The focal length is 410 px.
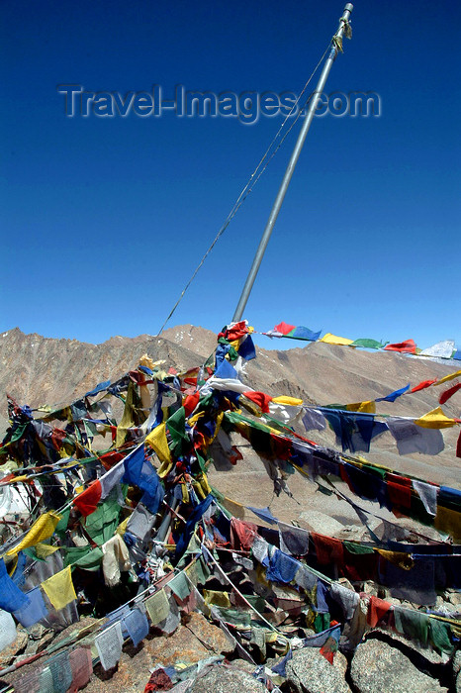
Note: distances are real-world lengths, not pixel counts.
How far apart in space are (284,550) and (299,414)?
1995mm

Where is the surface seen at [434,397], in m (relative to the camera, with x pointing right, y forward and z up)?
(29.01, 57.78, -7.24)

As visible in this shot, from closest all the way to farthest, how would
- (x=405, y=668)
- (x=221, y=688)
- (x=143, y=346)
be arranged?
(x=221, y=688) → (x=405, y=668) → (x=143, y=346)

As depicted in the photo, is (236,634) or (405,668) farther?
(236,634)

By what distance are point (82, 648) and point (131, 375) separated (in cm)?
465

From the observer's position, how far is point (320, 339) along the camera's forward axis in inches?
245

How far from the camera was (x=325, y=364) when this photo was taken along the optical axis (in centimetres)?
6281

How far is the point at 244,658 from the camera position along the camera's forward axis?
17.8ft

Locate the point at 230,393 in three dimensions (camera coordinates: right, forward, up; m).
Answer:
(-0.01, 5.92, -0.68)

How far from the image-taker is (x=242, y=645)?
577cm

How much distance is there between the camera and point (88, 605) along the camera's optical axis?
6.68 meters

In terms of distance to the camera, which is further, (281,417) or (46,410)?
(46,410)

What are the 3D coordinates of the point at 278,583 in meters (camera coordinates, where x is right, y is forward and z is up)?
(0.70, 5.91, -3.44)

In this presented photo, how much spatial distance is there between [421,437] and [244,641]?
386 cm

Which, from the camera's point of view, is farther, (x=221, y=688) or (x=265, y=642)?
(x=265, y=642)

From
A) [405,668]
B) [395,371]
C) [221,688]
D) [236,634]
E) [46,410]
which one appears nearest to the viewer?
[221,688]

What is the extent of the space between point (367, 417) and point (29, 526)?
7.50 m

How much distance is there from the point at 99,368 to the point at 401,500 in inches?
1655

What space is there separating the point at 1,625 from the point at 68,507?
1.40m

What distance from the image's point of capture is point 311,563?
596cm

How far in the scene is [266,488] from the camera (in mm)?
17922

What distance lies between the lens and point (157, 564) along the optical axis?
6.02 meters

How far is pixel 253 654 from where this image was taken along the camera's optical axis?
559 centimetres
